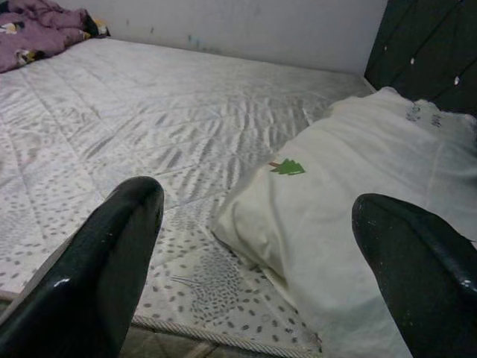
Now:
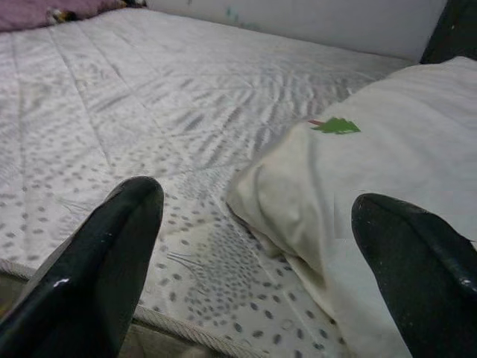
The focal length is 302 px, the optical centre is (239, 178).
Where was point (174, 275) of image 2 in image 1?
[178, 293]
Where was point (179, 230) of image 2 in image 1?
[177, 257]
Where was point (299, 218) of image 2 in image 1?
[267, 241]
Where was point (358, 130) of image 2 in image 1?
[304, 171]
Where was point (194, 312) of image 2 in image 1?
[198, 318]
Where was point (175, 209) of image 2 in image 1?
[171, 240]
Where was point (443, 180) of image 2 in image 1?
hidden
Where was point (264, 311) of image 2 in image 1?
[248, 310]
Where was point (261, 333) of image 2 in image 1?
[247, 327]
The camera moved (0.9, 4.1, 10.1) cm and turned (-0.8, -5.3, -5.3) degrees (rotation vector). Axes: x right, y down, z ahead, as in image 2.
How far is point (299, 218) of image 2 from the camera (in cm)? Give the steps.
Match in image 1: (267, 241)
Lens distortion: small
Corrected for the turn = (267, 241) rotated by (0.8, 5.3, 5.3) degrees = (289, 241)
Parallax in y = 241 - 218 = 23 px
Pixels from centre = 241 - 178 = 63 px
Depth = (focal length × move down - pixels from centre × move ahead) / parallax = (302 × 4.1 - 63 × 10.1) / 23 = (1238.2 - 636.3) / 23 = 601.9 / 23 = 26.2 cm
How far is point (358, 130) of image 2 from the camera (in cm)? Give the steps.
Match in image 1: (304, 171)
Lens distortion: small
Corrected for the turn = (304, 171) rotated by (0.8, 5.3, 5.3) degrees = (334, 174)
Parallax in y = 174 - 130 = 44 px
Pixels from centre = 174 - 178 = -4 px
Depth = (focal length × move down - pixels from centre × move ahead) / parallax = (302 × 4.1 - (-4) × 10.1) / 44 = (1238.2 - (-40.4)) / 44 = 1278.6 / 44 = 29.1 cm
